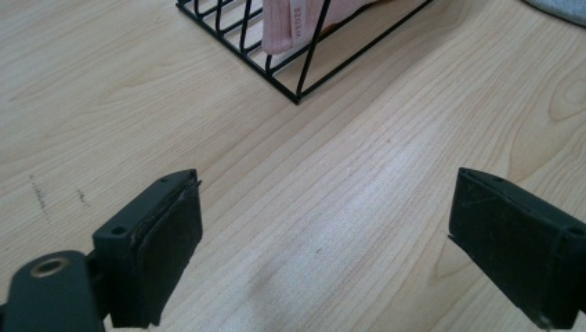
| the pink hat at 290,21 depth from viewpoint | 7in. |
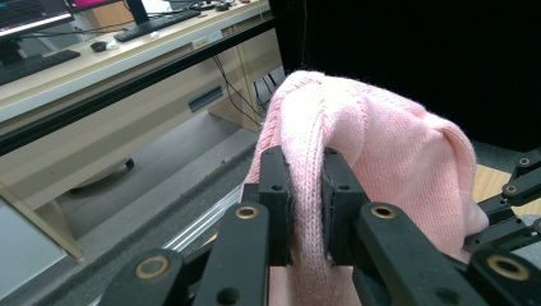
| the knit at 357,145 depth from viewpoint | 5in. |
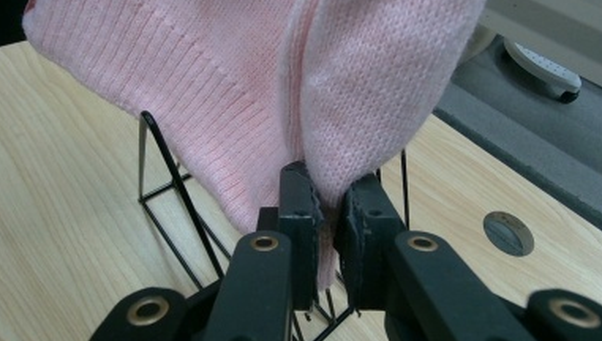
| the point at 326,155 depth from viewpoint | 4in. |
